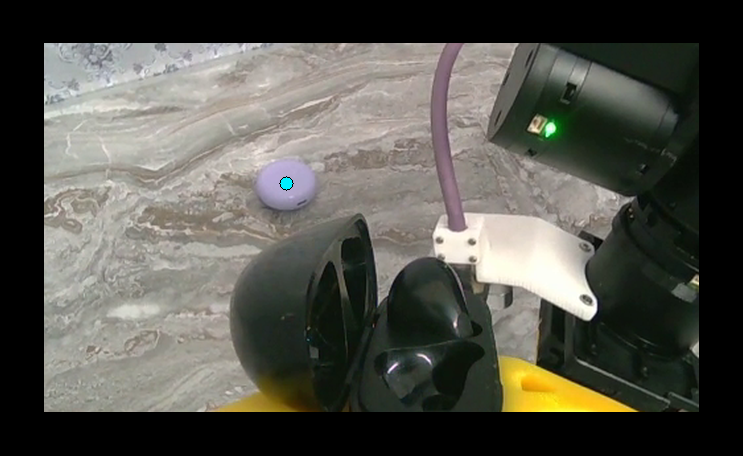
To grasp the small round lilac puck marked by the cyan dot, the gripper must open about 1.9 inches.
